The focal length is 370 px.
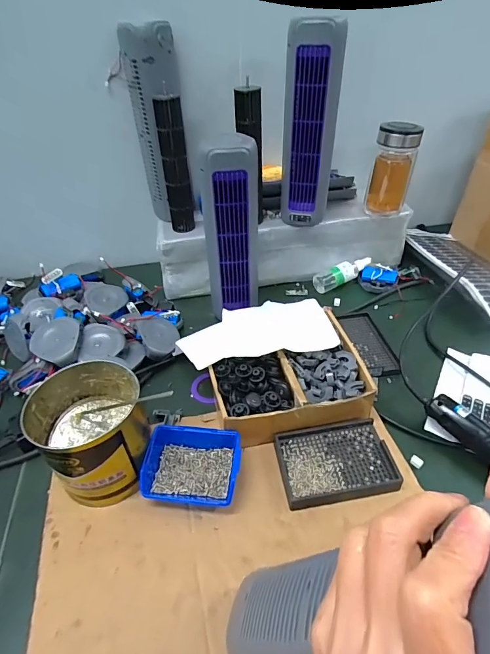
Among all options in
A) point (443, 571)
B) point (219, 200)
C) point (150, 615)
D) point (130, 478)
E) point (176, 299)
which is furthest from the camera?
point (176, 299)

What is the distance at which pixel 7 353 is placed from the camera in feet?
2.023

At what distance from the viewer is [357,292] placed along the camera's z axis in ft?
2.416

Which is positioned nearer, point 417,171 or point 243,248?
point 243,248

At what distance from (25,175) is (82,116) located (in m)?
0.199

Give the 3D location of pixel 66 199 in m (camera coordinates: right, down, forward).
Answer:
(-0.444, -0.317, 0.928)

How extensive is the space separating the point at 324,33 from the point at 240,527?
2.117 ft

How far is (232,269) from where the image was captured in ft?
1.999

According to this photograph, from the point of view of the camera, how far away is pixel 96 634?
1.146 feet

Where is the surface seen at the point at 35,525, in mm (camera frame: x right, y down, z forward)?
(-236, 224, 421)

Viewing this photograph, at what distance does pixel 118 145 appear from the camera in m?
0.991

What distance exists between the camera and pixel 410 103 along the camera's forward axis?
4.894ft

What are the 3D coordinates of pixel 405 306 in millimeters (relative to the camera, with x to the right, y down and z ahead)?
(301, -39, 702)

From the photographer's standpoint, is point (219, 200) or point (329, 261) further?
point (329, 261)

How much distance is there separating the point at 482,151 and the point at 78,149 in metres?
0.903

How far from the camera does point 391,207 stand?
2.350ft

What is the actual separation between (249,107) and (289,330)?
36.1 cm

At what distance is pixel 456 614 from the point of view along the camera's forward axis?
0.117 metres

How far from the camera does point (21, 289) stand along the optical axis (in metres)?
0.756

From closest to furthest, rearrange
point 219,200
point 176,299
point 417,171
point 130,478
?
point 130,478 < point 219,200 < point 176,299 < point 417,171

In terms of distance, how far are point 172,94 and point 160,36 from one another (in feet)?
0.271

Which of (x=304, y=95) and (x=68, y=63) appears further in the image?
(x=68, y=63)

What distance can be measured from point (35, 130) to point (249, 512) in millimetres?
870
